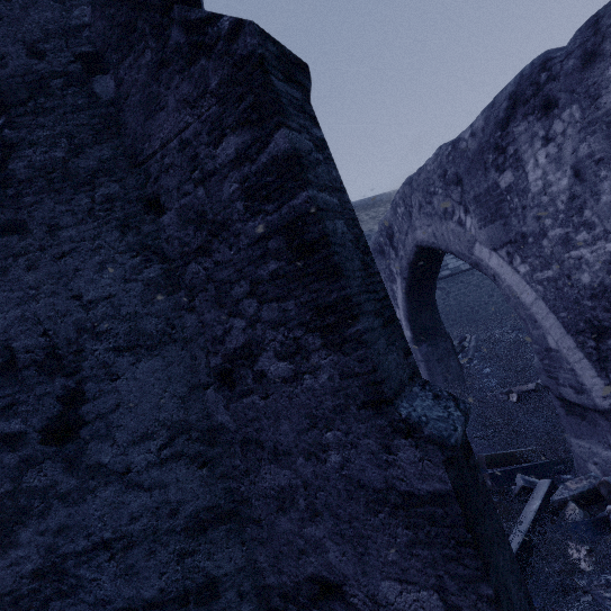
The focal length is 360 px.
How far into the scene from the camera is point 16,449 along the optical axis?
278 cm

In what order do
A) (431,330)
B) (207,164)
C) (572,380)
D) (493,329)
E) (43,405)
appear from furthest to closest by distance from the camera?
(493,329), (431,330), (572,380), (43,405), (207,164)

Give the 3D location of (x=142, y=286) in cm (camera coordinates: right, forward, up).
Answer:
(-134, 295, 16)

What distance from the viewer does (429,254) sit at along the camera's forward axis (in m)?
7.31

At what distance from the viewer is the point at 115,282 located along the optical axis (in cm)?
292

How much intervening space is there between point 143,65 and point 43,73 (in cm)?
97

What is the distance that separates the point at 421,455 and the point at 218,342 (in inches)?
63.4

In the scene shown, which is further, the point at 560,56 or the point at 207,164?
the point at 560,56

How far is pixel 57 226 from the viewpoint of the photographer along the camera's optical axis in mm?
2902

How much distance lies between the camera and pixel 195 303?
288 centimetres

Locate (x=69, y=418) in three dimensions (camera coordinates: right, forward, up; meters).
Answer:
(-1.83, 2.83, -0.86)

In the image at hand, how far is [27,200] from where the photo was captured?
9.47ft

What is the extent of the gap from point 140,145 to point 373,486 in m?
3.09

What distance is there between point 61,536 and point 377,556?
2.33 m

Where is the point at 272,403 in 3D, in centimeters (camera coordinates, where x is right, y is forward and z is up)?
(-24, 262, -70)

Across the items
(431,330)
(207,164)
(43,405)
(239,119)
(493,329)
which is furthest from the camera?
(493,329)

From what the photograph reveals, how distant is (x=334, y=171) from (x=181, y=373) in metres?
2.00

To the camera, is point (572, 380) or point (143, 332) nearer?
point (143, 332)

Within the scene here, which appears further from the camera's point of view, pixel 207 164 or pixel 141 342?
pixel 141 342

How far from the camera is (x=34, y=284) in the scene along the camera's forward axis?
2858 millimetres

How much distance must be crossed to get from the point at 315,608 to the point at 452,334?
547 inches

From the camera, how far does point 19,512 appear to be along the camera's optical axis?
2.76m

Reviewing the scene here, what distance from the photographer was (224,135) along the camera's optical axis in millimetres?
2485
